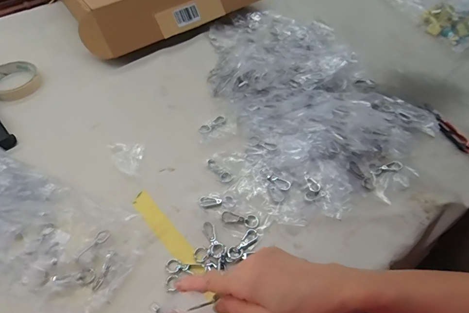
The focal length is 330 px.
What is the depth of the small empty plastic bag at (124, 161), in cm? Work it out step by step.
Edge pixels: (108, 147), (144, 147)
True size ≈ 5.1 cm
Size in the image = 144 - 108 = 36 px
Depth = focal length · true size / size in the image = 330 · 5.1 / 36 = 46.7 cm
